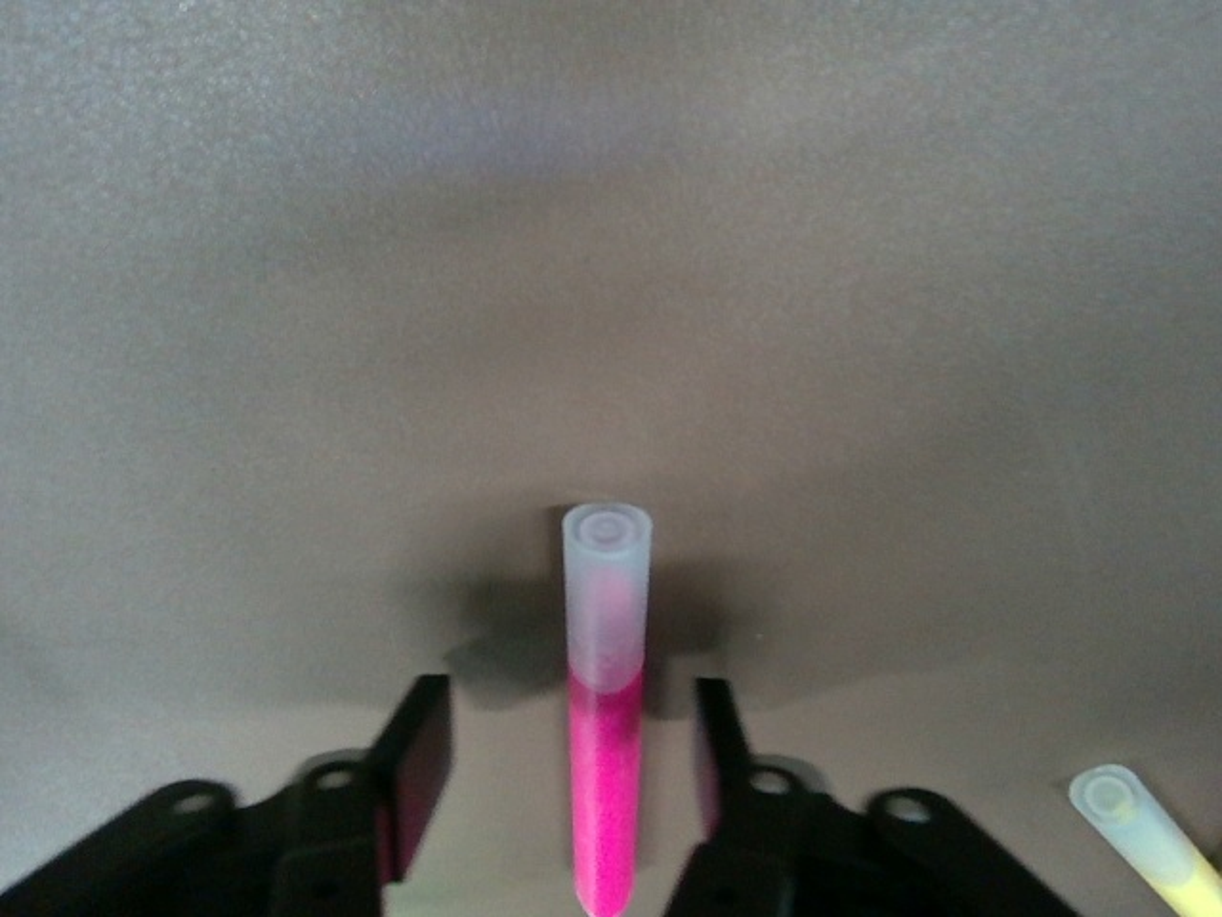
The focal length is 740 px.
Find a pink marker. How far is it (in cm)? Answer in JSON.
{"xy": [604, 533], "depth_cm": 13.1}
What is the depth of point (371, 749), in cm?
12.7
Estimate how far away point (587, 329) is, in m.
0.115
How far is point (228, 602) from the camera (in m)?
0.151
